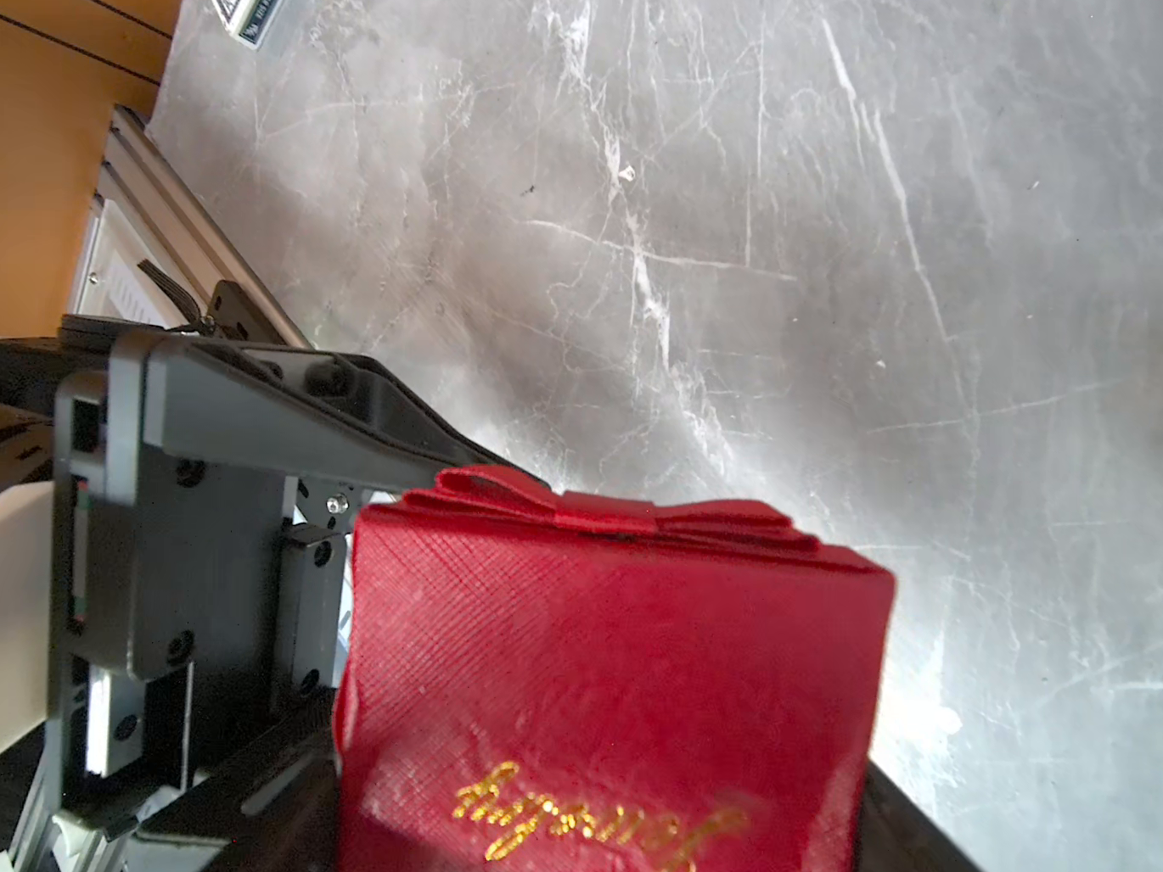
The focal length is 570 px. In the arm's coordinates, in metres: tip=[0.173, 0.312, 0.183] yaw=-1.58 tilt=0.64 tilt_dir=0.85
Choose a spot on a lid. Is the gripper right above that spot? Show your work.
Lid: pixel (603, 669)
Where the gripper would land: (591, 787)
Offset right in the image ≈ 0.005 m
Offset up in the image ≈ 0.022 m
Image right, in the arm's axes = (cos(yaw), sin(yaw)) = (cos(-1.58), sin(-1.58)) = (-0.009, -1.000)
Image up, in the arm's axes = (-sin(yaw), cos(yaw)) = (1.000, -0.009)
Move = offset right × image right + offset up × image up = 0.005 × (-0.009, -1.000) + 0.022 × (1.000, -0.009) = (0.022, -0.005) m
Target = tip + move = (0.173, 0.312) + (0.022, -0.005) = (0.195, 0.307) m
Distance to move = √(0.022² + (-0.005)²) = 0.023 m
Lined up (within 0.02 m)? 0.023 ≥ 0.02, so no
